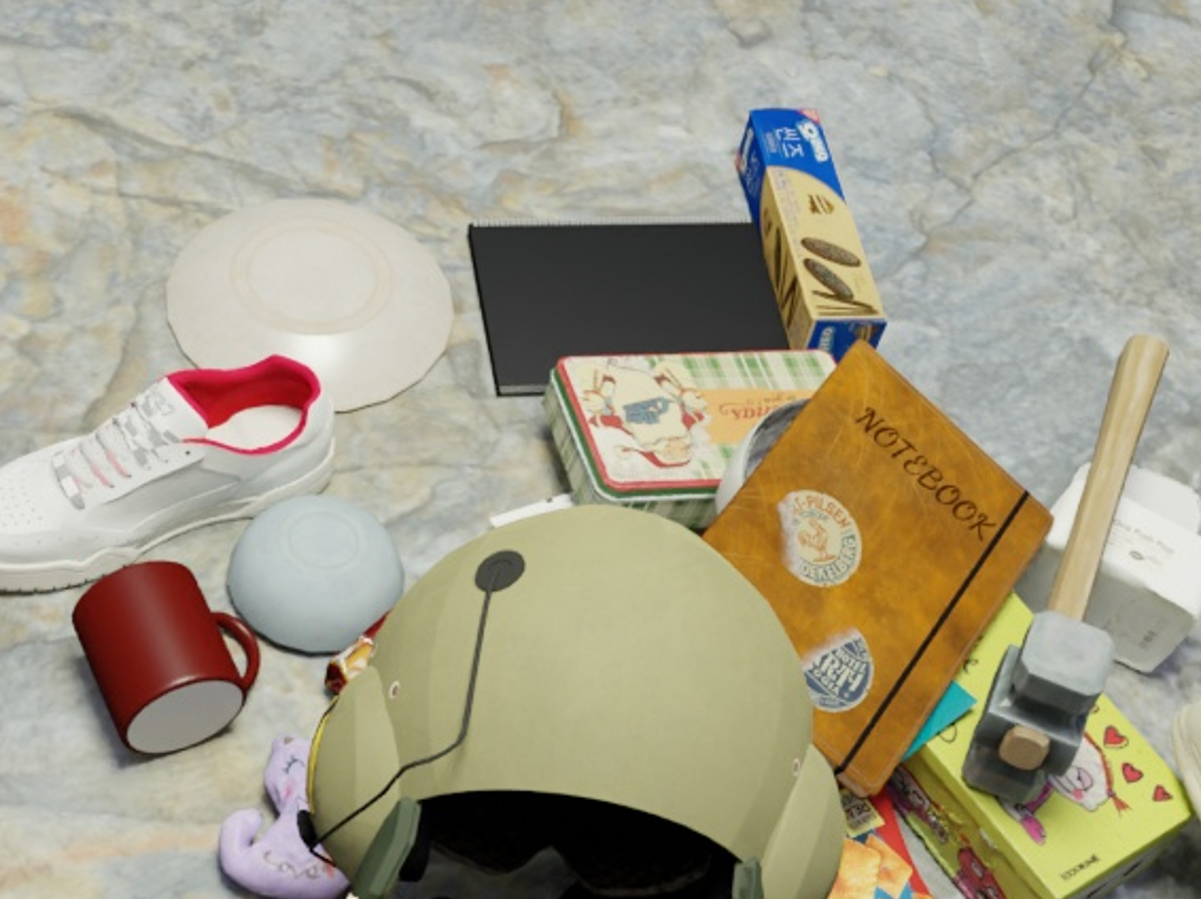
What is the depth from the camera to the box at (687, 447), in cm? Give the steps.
Edges: (544, 388), (822, 383)
Real size across the view ~ 17.7 cm
Size in pixels = sqrt((822 - 544)**2 + (388 - 383)**2) = 278 px
Focal length ~ 1950 px
Depth = focal length * real size / size in pixels = 1950 * 17.7 / 278 = 124.2 cm
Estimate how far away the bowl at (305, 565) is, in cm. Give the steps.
Edges: (226, 575), (405, 575)
Real size across the view ~ 10.6 cm
Size in pixels = 405 - 226 = 179 px
Depth = focal length * real size / size in pixels = 1950 * 10.6 / 179 = 115.5 cm
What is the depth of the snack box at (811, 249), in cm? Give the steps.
Edges: (768, 108), (840, 358)
Real size across the view ~ 18.3 cm
Size in pixels = sqrt((840 - 768)**2 + (358 - 108)**2) = 260 px
Depth = focal length * real size / size in pixels = 1950 * 18.3 / 260 = 137.2 cm
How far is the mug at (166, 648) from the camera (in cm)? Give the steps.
Edges: (132, 564), (209, 740)
Real size across the view ~ 10.8 cm
Size in pixels = sqrt((209 - 132)**2 + (740 - 564)**2) = 192 px
Depth = focal length * real size / size in pixels = 1950 * 10.8 / 192 = 109.7 cm
